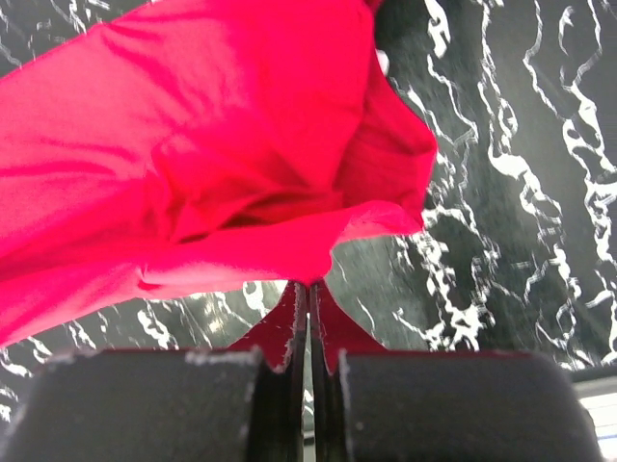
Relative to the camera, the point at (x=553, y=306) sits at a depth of 351 mm.
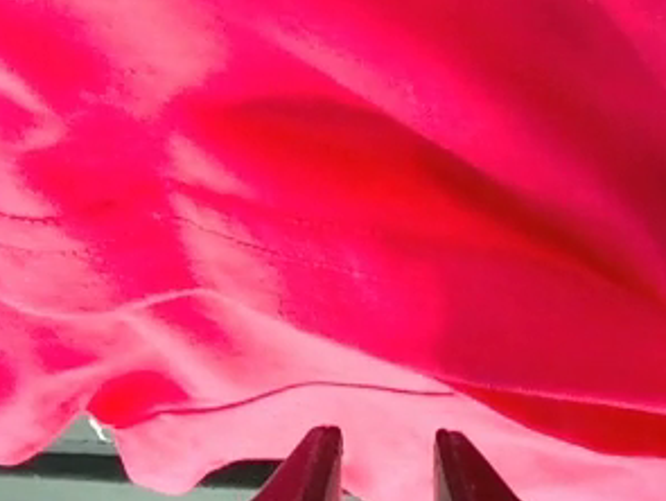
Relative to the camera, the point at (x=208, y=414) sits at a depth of 249 mm.
